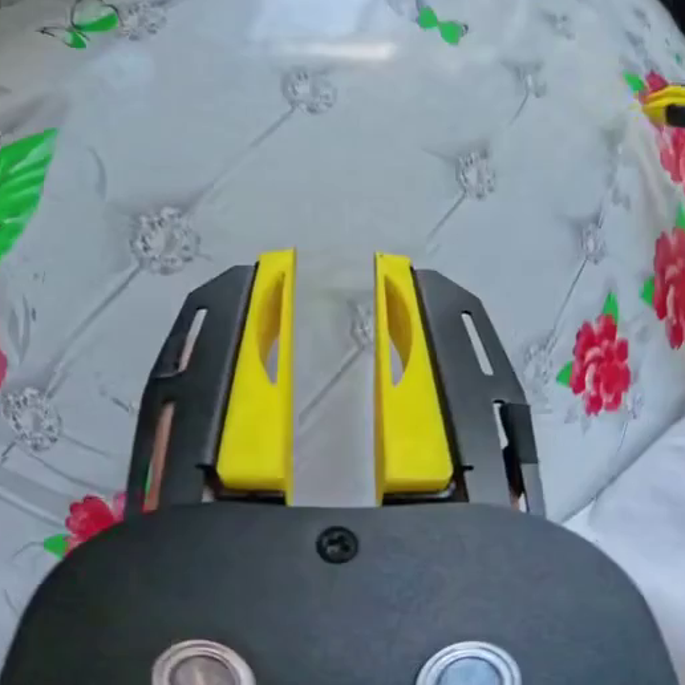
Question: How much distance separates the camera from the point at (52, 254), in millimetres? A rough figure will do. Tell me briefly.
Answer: Estimated at 144mm.

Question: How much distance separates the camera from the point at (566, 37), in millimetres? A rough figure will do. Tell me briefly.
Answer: Estimated at 233mm.

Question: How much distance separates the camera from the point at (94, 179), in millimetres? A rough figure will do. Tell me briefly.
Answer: Estimated at 146mm.

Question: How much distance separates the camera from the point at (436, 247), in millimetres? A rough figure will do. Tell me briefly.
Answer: Estimated at 199mm.

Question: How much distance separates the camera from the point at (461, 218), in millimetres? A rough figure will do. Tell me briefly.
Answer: Estimated at 204mm.

